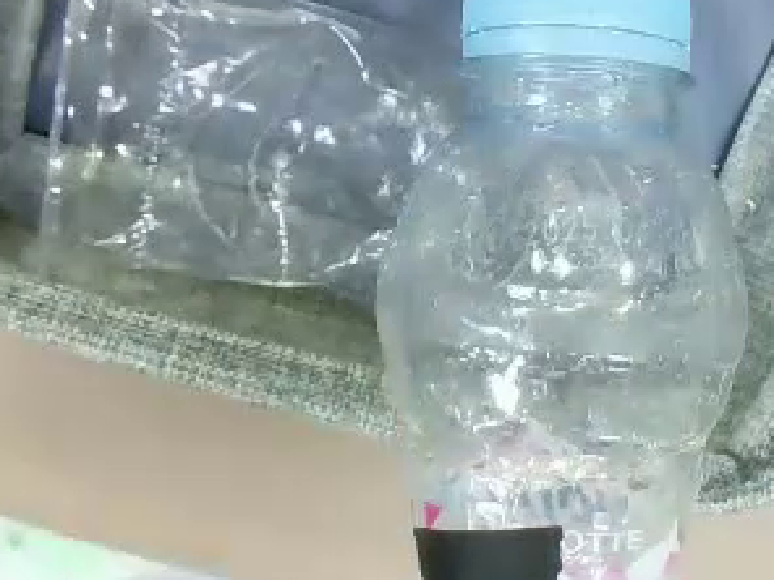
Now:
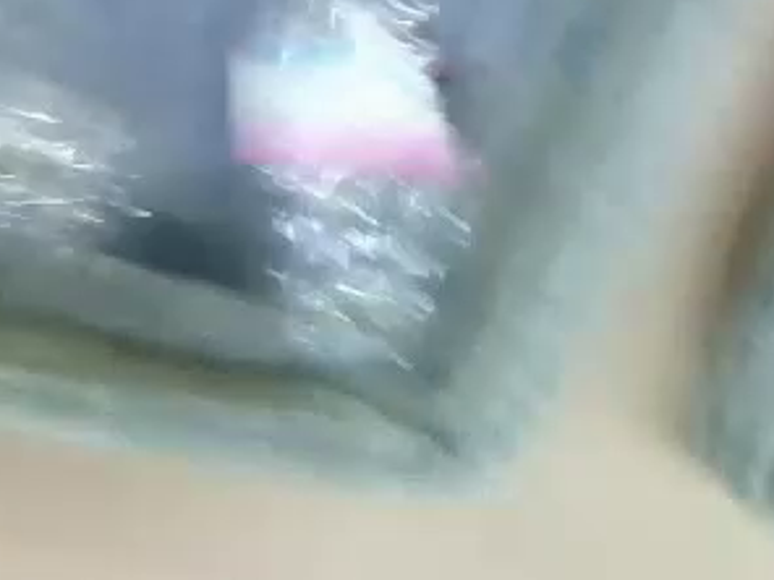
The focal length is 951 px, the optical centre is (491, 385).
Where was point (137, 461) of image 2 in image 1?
[382, 450]
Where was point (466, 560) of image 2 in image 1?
out of view
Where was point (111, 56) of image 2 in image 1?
[398, 23]
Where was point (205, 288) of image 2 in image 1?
hidden
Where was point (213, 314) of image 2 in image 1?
hidden
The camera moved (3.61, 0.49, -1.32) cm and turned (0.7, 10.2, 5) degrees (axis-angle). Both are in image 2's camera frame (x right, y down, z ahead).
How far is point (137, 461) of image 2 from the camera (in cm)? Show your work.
In image 1: (382, 450)
Lens distortion: too large to triangulate
Depth by eye ~ 32.9 cm
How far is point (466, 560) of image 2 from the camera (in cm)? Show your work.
In image 1: out of view, so can't triangulate
Depth by eye ~ 38.2 cm
